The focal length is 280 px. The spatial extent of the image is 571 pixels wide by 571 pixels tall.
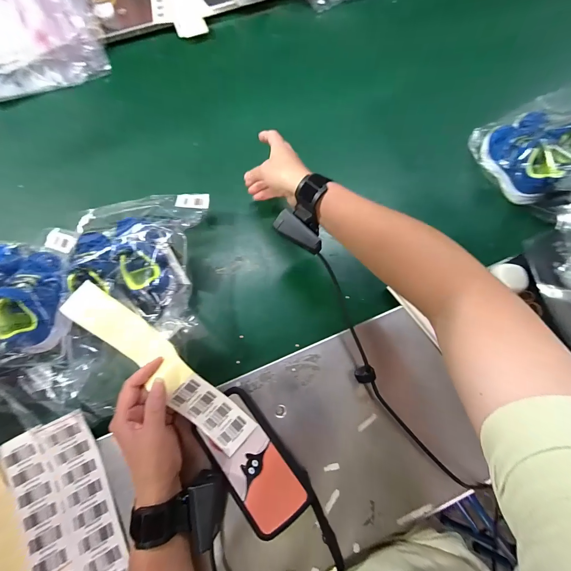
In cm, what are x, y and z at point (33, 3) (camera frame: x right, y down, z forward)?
(-49.7, -55.7, 54.5)

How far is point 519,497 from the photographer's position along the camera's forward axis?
0.161 metres

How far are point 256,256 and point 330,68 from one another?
1.941ft

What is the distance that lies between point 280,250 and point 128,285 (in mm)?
242

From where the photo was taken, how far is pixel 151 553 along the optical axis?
28.7cm

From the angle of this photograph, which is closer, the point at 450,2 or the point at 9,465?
the point at 9,465

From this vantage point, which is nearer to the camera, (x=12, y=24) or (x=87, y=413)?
(x=87, y=413)

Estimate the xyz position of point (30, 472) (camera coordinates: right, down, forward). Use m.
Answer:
(-0.318, 0.232, 0.344)

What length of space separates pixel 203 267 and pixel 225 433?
9.82 inches

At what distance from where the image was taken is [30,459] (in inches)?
13.66

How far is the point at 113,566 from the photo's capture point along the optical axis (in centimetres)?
31.9

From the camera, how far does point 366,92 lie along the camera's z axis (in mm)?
735

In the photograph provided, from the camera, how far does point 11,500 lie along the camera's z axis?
1.106ft

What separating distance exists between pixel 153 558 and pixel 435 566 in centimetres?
33.0

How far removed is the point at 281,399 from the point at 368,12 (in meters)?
0.893

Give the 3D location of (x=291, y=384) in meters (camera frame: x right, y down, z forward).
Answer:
(0.008, 0.137, 0.382)

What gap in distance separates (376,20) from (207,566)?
107.1 centimetres

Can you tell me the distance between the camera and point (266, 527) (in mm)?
323

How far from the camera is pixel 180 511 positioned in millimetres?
304

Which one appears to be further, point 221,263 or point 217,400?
point 221,263

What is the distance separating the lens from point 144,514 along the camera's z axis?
0.940ft

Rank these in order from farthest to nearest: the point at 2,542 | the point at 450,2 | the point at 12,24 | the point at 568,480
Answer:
1. the point at 450,2
2. the point at 12,24
3. the point at 2,542
4. the point at 568,480

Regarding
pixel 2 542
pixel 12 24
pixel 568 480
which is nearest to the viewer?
pixel 568 480
